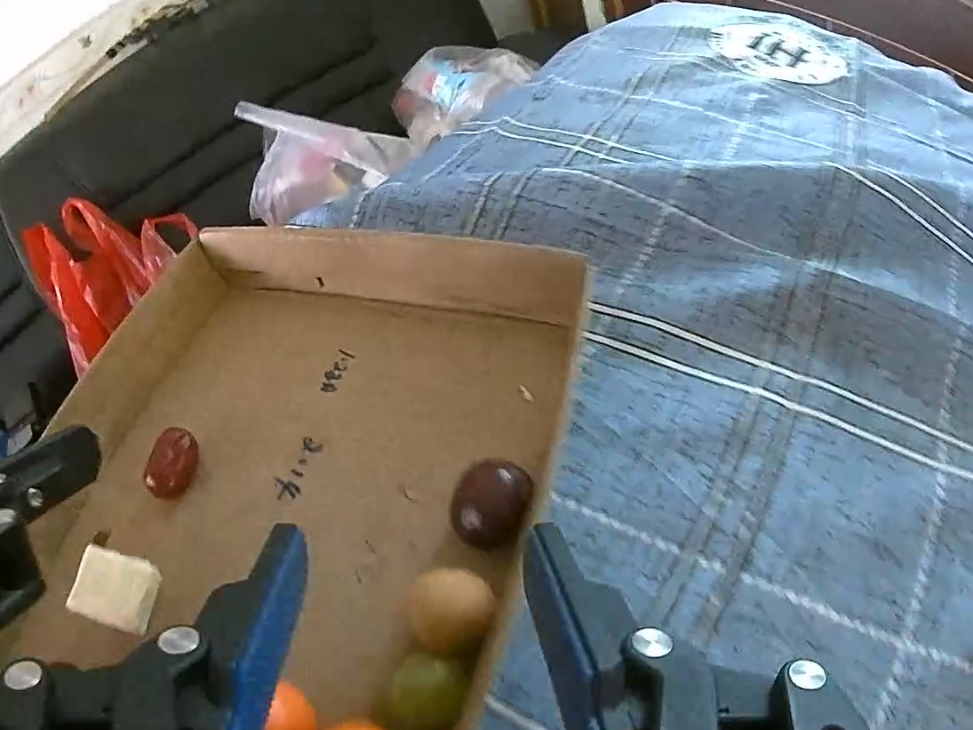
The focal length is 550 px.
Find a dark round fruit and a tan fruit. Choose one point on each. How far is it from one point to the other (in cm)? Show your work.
Dark round fruit: at (492, 502), depth ≈ 16.0 cm
Tan fruit: at (448, 609), depth ≈ 14.1 cm
Offset in the image plane ≈ 3.0 cm
Depth offset = 16.0 - 14.1 = 1.9 cm
Straight-line distance = sqrt(offset in the image plane^2 + depth offset^2) = sqrt(3.0^2 + 1.9^2) = 3.6 cm
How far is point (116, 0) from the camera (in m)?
0.783
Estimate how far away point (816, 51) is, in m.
0.293
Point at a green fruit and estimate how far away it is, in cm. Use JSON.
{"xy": [426, 691], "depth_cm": 13.4}
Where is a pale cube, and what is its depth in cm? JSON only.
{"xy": [113, 589], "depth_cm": 16.4}
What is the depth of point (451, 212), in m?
0.267
